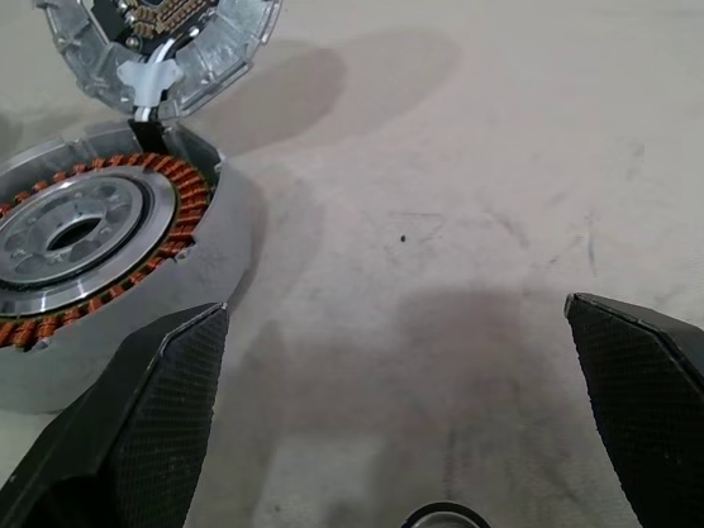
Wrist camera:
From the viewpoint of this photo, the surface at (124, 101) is 167 millimetres away.
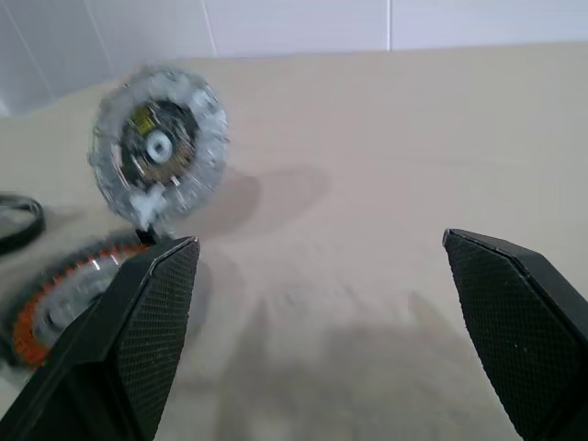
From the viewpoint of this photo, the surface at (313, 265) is 205 millimetres away.
